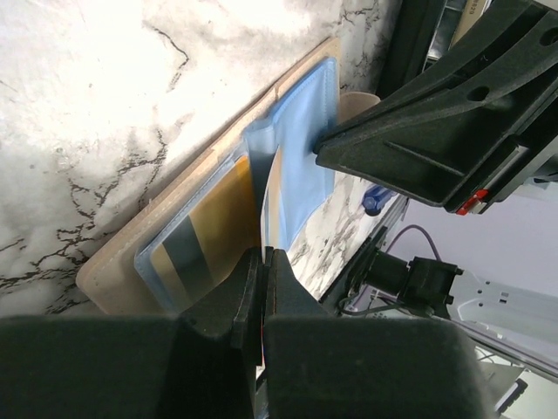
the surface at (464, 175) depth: 0.18 meters
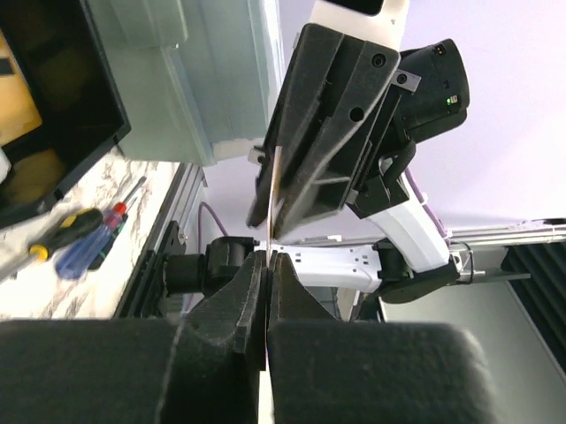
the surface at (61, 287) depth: 0.32 meters
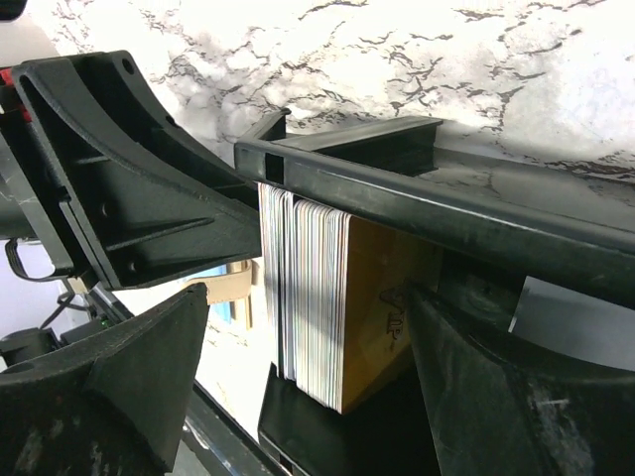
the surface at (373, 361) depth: 0.14 meters
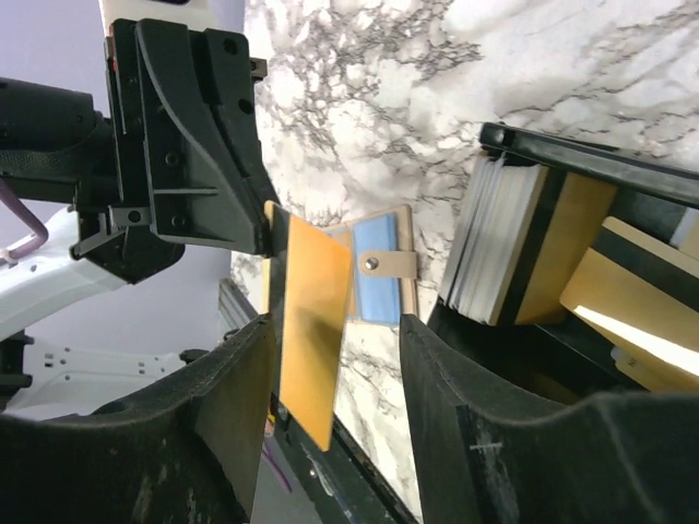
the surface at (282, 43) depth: 0.57 meters
